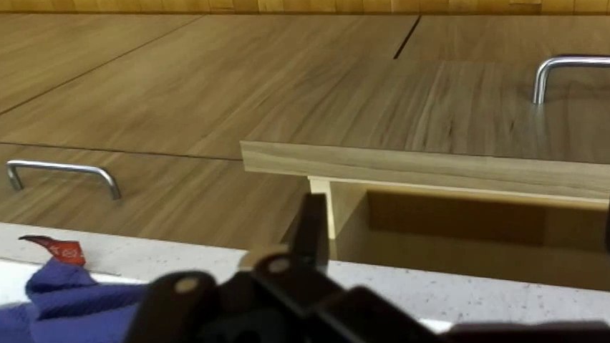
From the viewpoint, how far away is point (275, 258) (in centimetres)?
12.0

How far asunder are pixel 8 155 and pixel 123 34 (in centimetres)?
54.0

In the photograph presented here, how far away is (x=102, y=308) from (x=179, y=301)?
225mm

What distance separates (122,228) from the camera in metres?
0.430

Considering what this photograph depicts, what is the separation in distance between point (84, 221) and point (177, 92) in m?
0.298

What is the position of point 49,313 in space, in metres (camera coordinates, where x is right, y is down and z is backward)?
(-0.141, 0.079, -0.315)

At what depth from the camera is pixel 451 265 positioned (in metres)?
0.408

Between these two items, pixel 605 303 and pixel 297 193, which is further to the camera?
pixel 297 193

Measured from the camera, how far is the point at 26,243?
0.357 m

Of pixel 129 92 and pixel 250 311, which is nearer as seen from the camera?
pixel 250 311

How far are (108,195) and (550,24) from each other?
2.372 feet

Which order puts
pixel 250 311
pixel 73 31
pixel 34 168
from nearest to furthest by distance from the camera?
pixel 250 311 → pixel 34 168 → pixel 73 31

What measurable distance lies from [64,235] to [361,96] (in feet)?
0.719

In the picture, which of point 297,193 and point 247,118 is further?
point 247,118

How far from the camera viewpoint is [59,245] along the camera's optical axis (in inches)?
12.60

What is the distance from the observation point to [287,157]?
31.7 centimetres

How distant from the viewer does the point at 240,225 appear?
41.1 cm

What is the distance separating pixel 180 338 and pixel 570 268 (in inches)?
14.47

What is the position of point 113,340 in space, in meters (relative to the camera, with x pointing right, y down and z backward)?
(-0.101, 0.090, -0.299)

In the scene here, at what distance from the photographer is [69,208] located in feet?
1.544

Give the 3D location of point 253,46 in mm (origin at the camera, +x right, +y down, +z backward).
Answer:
(-85, -210, -888)

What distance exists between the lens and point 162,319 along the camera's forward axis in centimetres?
10.3

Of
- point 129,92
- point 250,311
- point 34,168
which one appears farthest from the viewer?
point 129,92
